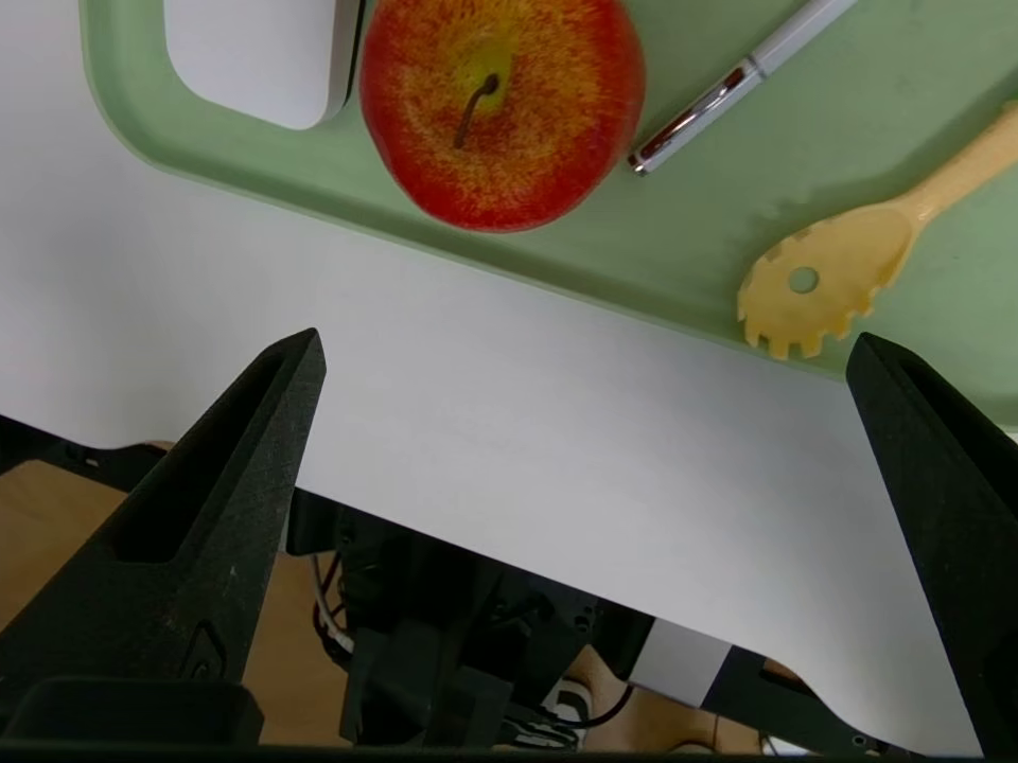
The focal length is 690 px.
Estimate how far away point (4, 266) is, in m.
0.33
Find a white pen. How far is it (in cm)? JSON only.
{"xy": [803, 33], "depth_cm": 20.3}
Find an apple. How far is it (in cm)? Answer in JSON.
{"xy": [502, 88], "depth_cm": 17.2}
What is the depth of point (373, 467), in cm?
32.2
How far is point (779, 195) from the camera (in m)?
0.23
